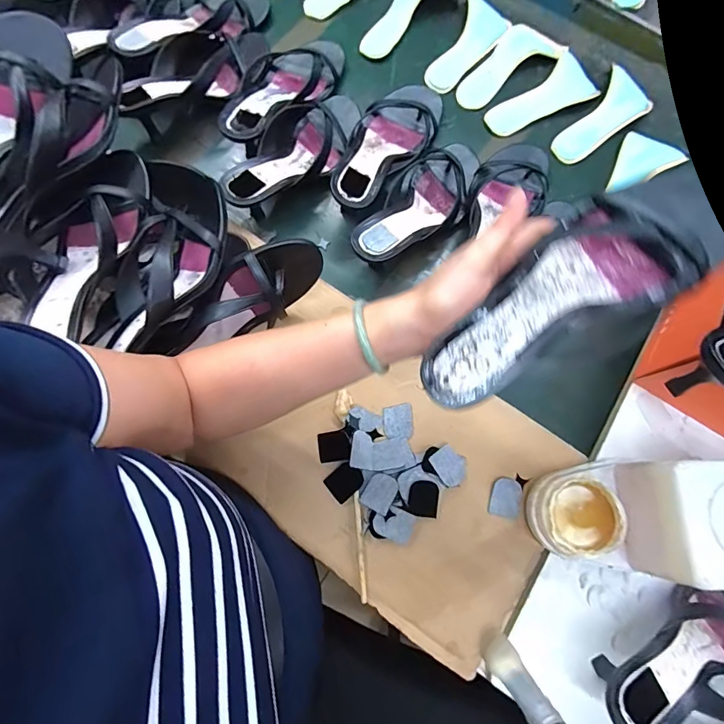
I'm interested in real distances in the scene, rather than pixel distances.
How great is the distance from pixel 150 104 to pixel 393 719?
28.84 inches

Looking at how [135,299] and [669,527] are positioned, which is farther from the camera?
[135,299]

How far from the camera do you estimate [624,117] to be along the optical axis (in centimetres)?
59.8

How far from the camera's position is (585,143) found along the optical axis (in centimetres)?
59.2

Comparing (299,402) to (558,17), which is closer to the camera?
(299,402)

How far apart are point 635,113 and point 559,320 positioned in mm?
512

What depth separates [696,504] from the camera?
33.6 centimetres

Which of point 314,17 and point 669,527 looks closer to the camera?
point 669,527

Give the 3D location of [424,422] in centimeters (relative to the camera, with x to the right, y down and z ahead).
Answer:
(6.7, 6.5, 44.8)

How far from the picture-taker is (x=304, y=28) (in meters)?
0.625

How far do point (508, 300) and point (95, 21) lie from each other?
67.9cm

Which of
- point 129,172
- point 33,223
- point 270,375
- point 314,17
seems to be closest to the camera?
point 270,375

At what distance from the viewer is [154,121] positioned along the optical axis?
0.542m

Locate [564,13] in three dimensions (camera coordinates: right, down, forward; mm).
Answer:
(326, -559, 671)

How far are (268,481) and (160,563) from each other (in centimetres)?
23.5

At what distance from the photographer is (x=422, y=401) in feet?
1.492

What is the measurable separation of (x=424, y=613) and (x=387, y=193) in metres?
0.454

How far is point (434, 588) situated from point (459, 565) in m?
0.034

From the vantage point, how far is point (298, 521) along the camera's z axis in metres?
0.422

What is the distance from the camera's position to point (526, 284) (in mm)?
294

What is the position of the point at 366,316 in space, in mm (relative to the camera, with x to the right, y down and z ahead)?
(3, -33, 304)

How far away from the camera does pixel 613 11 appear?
649 mm

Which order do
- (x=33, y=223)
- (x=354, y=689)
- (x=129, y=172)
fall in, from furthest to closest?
1. (x=354, y=689)
2. (x=129, y=172)
3. (x=33, y=223)
